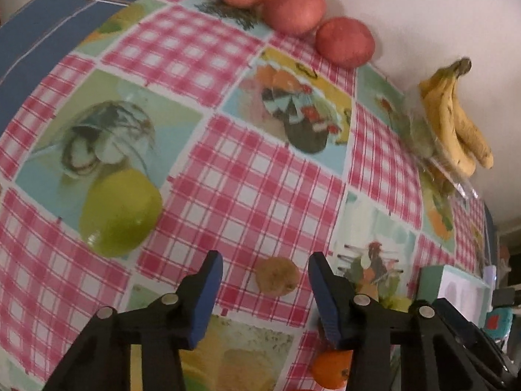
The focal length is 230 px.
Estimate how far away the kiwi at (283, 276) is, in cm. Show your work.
Real span: about 2.7 cm
Edges: (254, 277), (301, 276)
Span in the image = sqrt((301 - 254)^2 + (277 - 276)^2) = 47 px
Distance from the camera = focal length * real span / span in the image = 230 * 2.7 / 47 = 13.2 cm
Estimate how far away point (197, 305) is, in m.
0.067
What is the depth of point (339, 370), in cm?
11.1
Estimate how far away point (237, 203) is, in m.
0.144
